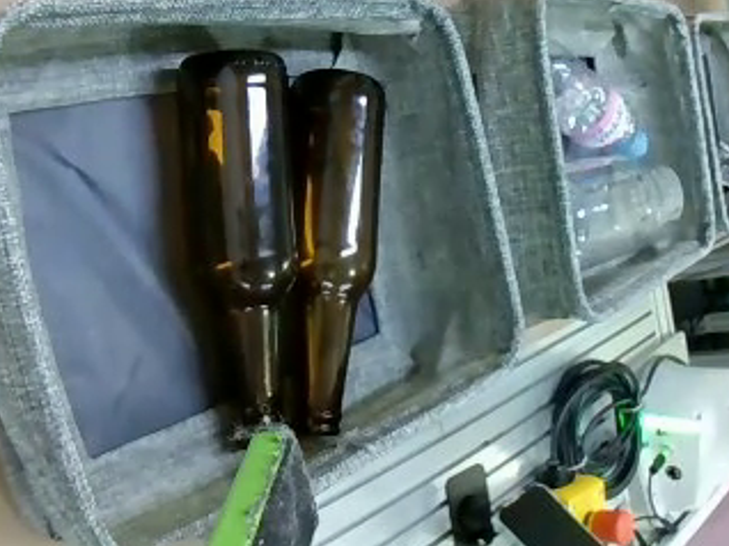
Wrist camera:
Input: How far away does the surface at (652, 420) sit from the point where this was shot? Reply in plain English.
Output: Looking through the camera, the surface at (652, 420) is about 100.5 centimeters away.
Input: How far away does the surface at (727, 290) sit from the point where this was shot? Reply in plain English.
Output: Looking through the camera, the surface at (727, 290) is about 246.3 centimeters away.
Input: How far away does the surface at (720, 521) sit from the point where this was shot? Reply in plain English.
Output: Looking through the camera, the surface at (720, 521) is about 103.9 centimeters away.
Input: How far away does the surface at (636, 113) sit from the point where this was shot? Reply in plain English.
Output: Looking through the camera, the surface at (636, 113) is about 73.4 centimeters away.
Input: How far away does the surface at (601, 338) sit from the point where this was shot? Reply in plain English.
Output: Looking through the camera, the surface at (601, 338) is about 100.6 centimeters away.
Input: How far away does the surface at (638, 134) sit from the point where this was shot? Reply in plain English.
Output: Looking through the camera, the surface at (638, 134) is about 71.9 centimeters away.
